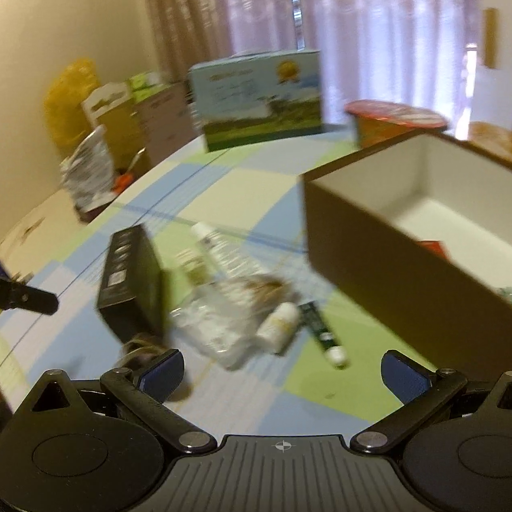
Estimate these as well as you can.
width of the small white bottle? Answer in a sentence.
To grasp the small white bottle, the gripper must open about 3.1 centimeters.
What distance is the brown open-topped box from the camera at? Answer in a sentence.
The brown open-topped box appears at a camera distance of 25.0 centimeters.
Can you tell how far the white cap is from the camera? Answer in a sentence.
The photo places the white cap at a depth of 25.8 centimeters.
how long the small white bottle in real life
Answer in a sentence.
At full length, the small white bottle measures close to 5.4 centimeters.
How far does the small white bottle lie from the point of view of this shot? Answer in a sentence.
The small white bottle lies at roughly 27.6 centimeters from the camera.
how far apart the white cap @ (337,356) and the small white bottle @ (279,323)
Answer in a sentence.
Between the white cap and the small white bottle, the distance is 6.1 centimeters.
